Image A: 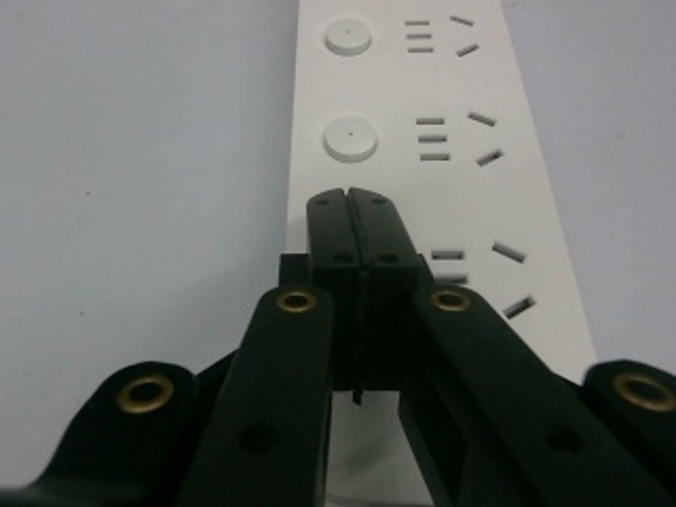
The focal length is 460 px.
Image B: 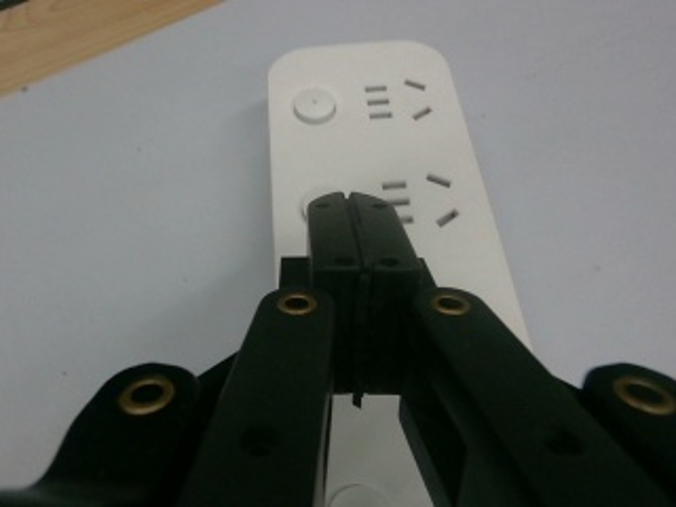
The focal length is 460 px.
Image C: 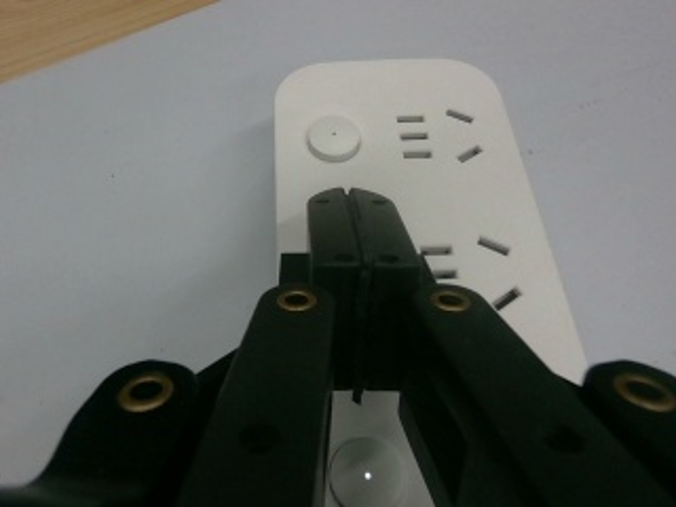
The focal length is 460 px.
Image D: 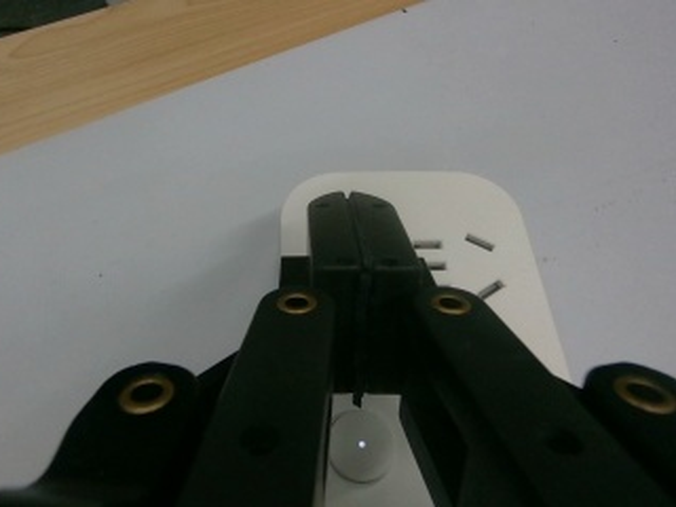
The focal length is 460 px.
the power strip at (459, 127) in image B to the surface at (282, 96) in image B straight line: 7cm
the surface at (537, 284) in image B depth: 17cm
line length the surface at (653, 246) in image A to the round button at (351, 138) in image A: 10cm
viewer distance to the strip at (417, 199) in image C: 12cm
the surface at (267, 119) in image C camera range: 17cm
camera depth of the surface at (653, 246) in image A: 15cm
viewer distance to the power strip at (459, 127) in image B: 16cm
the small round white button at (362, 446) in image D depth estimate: 9cm
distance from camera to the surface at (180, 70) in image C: 19cm
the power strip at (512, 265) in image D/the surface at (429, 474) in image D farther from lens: the power strip at (512, 265) in image D
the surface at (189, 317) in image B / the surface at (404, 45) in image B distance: 13cm
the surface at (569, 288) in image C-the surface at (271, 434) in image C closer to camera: the surface at (271, 434) in image C
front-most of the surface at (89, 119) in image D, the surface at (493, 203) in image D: the surface at (493, 203) in image D
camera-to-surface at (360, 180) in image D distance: 14cm
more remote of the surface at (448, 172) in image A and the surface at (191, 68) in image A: the surface at (191, 68) in image A
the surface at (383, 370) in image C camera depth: 9cm
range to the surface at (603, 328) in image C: 14cm
